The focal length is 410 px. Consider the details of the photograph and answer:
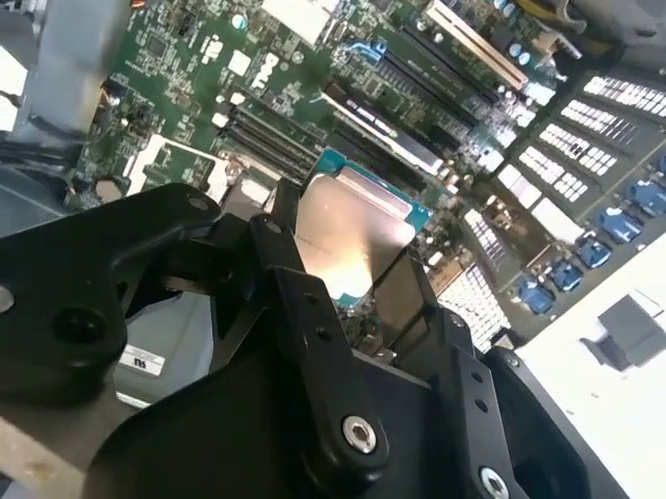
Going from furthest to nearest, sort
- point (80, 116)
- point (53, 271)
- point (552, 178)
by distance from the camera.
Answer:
1. point (80, 116)
2. point (552, 178)
3. point (53, 271)

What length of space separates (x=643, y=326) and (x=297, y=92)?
1.016 feet

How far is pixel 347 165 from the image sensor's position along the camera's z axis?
13.3 centimetres

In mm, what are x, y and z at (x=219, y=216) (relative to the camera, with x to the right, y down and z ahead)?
(-30, -8, 107)

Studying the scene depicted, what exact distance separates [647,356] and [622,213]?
128 mm

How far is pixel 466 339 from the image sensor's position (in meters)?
0.11

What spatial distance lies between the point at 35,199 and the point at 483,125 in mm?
371

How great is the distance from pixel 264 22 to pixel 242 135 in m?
0.08

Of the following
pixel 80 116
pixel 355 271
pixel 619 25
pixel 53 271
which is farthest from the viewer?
pixel 80 116

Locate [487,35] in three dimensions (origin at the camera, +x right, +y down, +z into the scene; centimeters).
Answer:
(10.7, -14.7, 28.1)

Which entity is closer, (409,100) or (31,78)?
(31,78)

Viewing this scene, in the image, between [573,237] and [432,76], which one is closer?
[573,237]

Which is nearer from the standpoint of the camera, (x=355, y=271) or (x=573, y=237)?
(x=355, y=271)

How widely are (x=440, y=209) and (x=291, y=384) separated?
1.005 feet

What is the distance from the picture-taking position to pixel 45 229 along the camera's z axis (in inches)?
2.93

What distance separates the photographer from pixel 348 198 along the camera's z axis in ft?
0.45

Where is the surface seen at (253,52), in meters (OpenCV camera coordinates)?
(-0.056, -0.139, 0.289)

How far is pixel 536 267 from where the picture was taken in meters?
0.26

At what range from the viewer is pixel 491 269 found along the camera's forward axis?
0.28 meters

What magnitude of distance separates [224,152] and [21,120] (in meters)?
0.13

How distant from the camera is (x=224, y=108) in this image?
29.3 cm

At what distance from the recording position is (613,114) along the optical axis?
10.02 inches

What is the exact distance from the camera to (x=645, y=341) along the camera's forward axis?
0.29 meters
